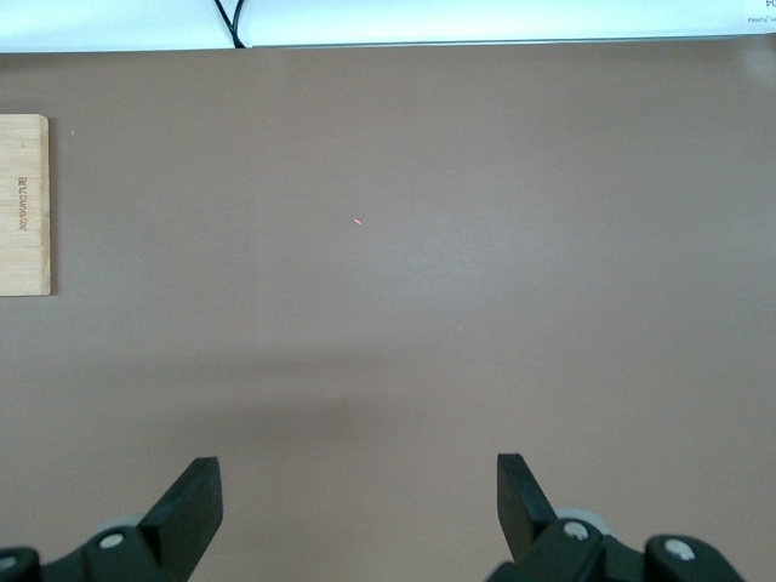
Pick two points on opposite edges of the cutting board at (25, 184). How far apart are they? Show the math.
Actual size: about 23.8 cm
Opposite edges: (25, 114), (25, 295)
Size in pixels = 295 - 114 = 181 px
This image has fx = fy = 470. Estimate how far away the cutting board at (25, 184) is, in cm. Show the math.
Depth = focal length * actual size / size in pixels = 470 * 23.8 / 181 = 61.8 cm
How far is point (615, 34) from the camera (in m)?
0.62
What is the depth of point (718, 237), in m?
0.63
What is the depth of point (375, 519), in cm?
62.6
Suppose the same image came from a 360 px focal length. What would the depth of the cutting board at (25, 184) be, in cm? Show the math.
Depth = focal length * actual size / size in pixels = 360 * 23.8 / 181 = 47.3 cm
